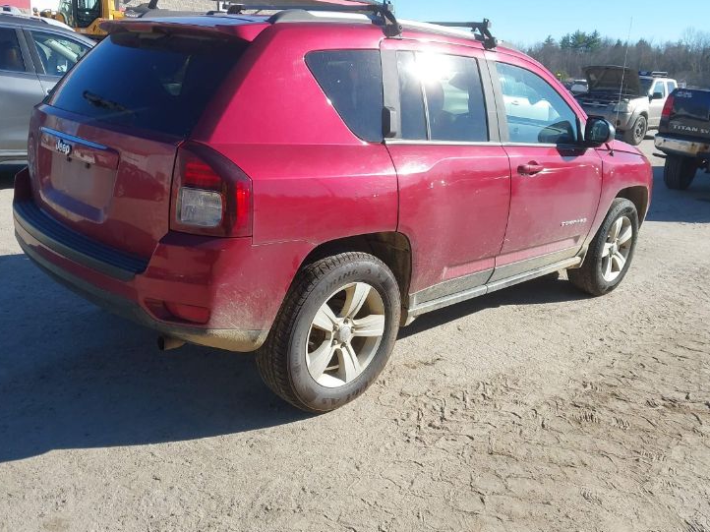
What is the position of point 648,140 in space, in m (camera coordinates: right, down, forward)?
(7.83, -3.36, 18.44)

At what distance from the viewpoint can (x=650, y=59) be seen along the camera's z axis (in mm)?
48920

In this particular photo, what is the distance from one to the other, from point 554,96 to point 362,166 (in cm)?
205

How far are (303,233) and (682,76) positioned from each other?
4843 cm

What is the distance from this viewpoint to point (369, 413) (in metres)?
3.53

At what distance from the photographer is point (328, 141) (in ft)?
10.5

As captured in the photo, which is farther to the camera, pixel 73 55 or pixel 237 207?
pixel 73 55

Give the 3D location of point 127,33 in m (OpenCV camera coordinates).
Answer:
(-1.14, -1.16, 3.47)

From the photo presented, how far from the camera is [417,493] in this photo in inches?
115

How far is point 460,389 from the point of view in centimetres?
382

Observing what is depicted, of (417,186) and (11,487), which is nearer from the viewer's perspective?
(11,487)

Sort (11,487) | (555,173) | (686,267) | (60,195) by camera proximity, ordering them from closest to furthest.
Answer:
1. (11,487)
2. (60,195)
3. (555,173)
4. (686,267)

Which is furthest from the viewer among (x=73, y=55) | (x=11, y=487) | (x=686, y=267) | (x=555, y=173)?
(x=73, y=55)

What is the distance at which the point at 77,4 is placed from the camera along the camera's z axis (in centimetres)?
2191

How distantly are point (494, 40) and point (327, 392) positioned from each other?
7.80ft

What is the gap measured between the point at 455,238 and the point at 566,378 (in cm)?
107

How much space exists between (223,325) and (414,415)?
45.4 inches

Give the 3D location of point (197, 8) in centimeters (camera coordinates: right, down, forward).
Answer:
(-640, -1045, 2805)

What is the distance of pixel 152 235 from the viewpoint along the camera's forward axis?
2.95 meters

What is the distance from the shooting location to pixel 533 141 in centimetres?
442

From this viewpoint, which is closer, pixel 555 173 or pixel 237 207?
pixel 237 207

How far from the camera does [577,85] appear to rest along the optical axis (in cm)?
1948

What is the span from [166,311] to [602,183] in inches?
132
